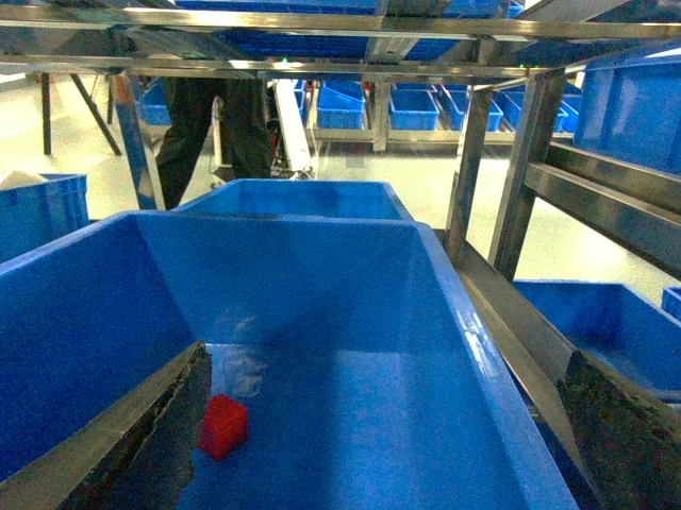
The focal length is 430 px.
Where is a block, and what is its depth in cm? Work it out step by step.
Position in the image: (223, 425)
Edges: (217, 460), (232, 400)
Size in the image = √((232 − 217)² + (460 − 400)²) = 62 px
Real size ≈ 5.1 cm
Depth = focal length × real size / size in the image = 430 × 5.1 / 62 = 35.4 cm
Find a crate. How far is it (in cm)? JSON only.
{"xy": [465, 319], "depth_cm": 27.2}
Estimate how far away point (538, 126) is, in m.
0.787
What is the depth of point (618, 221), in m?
0.547
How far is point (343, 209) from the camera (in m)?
0.934
